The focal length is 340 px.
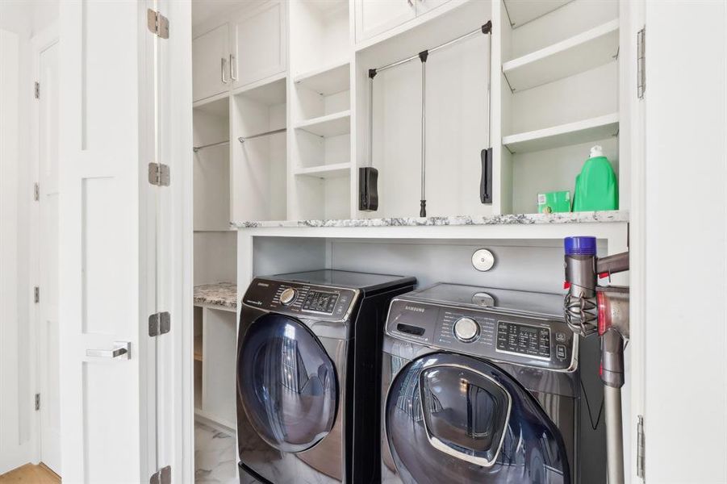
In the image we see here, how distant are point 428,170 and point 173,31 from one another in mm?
1333

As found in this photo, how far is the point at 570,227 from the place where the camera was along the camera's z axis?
92 centimetres

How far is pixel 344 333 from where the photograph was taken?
125 centimetres

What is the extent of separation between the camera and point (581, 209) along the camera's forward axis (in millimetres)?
1330

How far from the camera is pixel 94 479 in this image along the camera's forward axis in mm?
1343

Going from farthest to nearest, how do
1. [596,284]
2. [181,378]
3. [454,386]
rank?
1. [181,378]
2. [454,386]
3. [596,284]

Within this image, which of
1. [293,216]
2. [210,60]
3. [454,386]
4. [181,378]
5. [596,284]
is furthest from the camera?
[210,60]

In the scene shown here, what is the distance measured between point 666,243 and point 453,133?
1523 millimetres

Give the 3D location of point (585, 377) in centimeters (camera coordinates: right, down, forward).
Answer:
(74, 45, 114)

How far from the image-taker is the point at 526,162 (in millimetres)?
1642

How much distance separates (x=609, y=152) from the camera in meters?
1.43

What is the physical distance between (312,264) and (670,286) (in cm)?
173

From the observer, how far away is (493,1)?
145 centimetres

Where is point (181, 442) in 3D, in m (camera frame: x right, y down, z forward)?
(-0.74, 0.82, 1.40)

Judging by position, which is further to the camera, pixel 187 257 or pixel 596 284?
pixel 187 257

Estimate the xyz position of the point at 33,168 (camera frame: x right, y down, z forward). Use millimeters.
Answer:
(-1986, -439, 2066)

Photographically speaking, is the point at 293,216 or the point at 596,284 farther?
the point at 293,216

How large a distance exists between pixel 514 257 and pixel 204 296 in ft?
6.20

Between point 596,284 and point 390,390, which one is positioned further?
point 390,390

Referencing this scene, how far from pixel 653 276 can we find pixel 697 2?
1.16ft

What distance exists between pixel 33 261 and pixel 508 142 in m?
2.71

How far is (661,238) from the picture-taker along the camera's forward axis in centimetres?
46

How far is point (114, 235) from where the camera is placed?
1.30 metres
